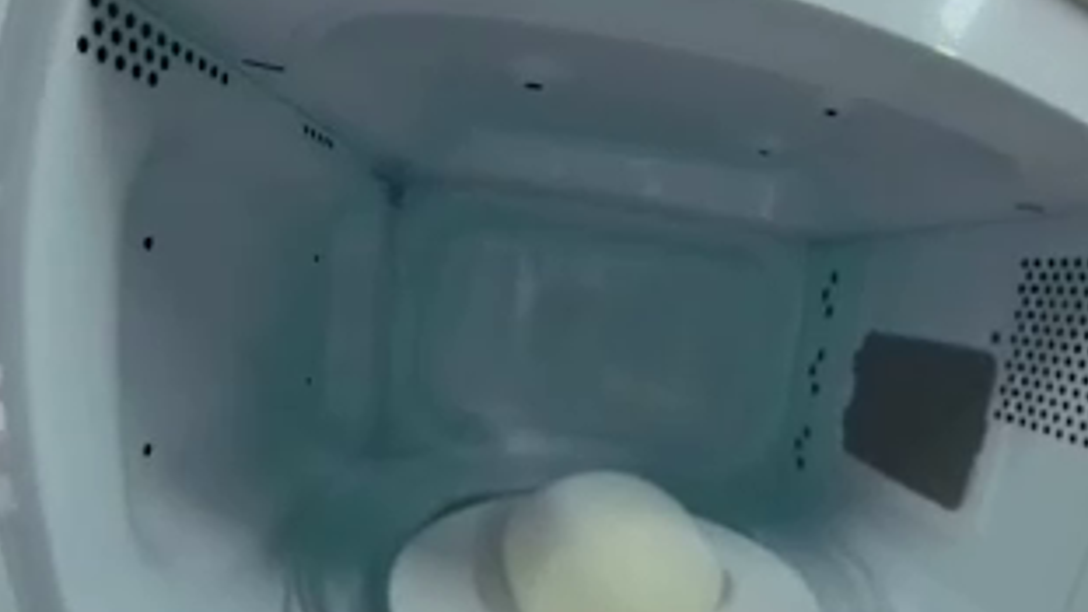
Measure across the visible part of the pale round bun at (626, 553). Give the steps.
Physical span ≈ 7.2 cm
Edge pixels: (501, 559), (711, 550)
Apparent span = sqrt((711 - 501)^2 + (559 - 550)^2) = 210 px
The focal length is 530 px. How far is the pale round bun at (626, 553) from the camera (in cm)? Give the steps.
Depth = focal length * physical span / apparent span = 530 * 7.2 / 210 = 18.2 cm
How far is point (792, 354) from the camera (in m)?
0.38
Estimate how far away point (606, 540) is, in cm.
16.8
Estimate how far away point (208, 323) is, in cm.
15.6
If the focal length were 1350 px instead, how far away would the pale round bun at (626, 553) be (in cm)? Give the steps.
Depth = focal length * physical span / apparent span = 1350 * 7.2 / 210 = 46.3 cm
